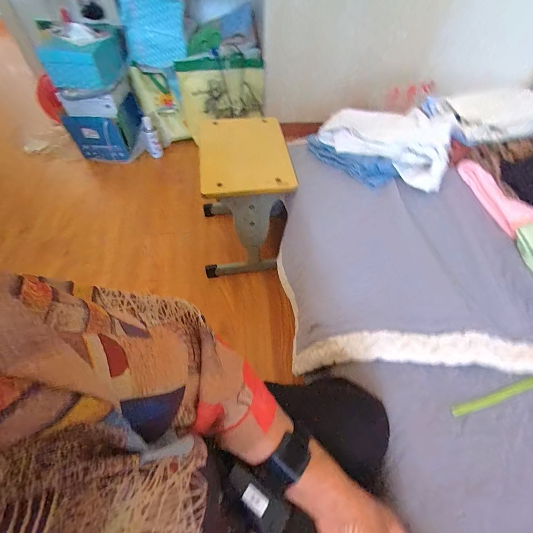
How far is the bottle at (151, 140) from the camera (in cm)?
130.7
